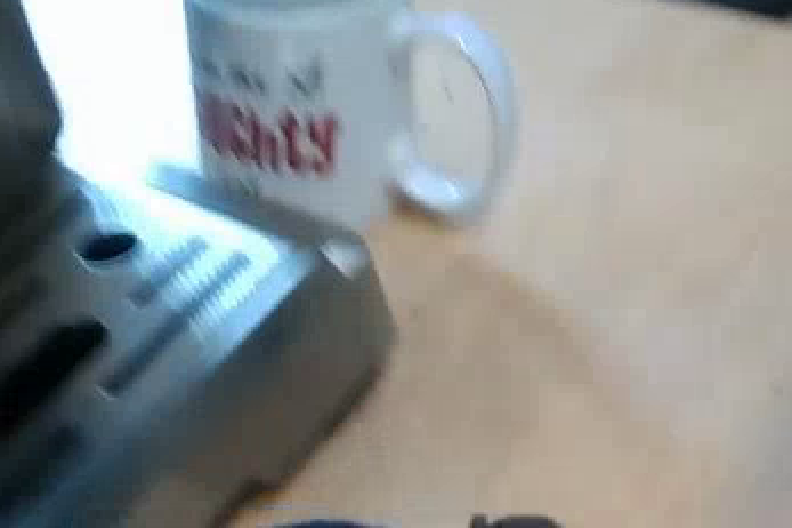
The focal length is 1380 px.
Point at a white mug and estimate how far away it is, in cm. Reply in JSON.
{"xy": [304, 26], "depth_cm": 44.3}
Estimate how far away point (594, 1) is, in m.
0.62
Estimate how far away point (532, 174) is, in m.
0.53
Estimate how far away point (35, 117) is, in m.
0.46
